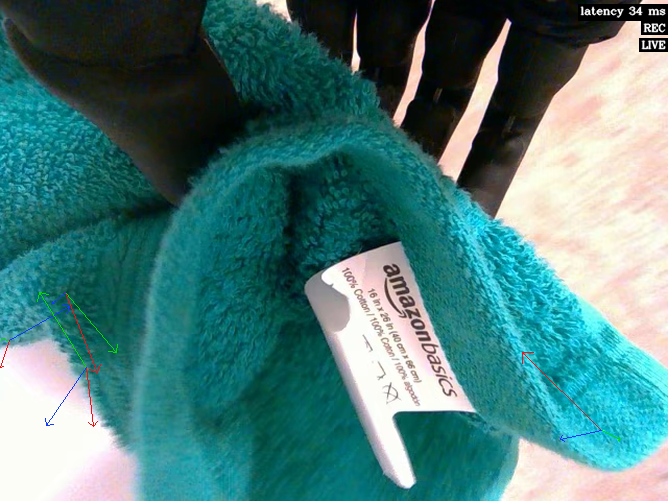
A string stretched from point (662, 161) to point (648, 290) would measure 6 inches.
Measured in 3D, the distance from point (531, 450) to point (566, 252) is 11 inches.
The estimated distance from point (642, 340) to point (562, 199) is 8 inches.
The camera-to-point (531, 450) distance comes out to 22 inches.
